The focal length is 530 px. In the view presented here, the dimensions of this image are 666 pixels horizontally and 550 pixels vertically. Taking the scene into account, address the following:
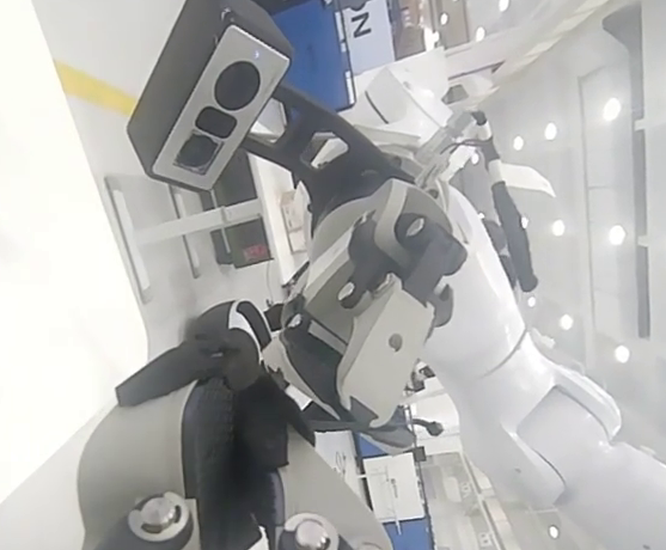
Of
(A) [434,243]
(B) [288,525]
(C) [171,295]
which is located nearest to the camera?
(B) [288,525]

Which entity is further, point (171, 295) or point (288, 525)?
point (171, 295)

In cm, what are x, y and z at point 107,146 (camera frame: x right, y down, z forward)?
(-93.6, -49.3, 222.7)

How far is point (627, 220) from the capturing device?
5955 millimetres

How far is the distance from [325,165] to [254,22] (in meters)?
0.085

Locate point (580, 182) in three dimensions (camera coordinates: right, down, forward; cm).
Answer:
(247.0, -80.4, 640.7)

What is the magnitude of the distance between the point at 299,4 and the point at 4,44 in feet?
19.299

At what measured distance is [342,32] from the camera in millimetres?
6027

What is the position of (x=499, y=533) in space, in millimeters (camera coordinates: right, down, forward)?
(1849, 2954, 5839)

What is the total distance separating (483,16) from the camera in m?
6.789

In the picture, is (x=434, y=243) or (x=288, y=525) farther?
(x=434, y=243)

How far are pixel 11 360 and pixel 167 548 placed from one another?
36.1 cm

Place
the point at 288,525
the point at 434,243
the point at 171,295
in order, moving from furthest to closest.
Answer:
the point at 171,295
the point at 434,243
the point at 288,525

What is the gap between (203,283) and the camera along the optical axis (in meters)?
2.812

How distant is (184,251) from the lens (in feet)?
8.734

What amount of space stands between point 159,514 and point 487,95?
7156 mm

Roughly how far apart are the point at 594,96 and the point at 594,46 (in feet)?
1.477

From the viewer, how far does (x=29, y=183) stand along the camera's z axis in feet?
1.512

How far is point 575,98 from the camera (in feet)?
21.414

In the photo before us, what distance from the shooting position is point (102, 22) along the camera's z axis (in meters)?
2.533

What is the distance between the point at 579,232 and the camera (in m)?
6.369

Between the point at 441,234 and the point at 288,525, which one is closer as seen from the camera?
the point at 288,525

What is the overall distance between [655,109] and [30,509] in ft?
19.908
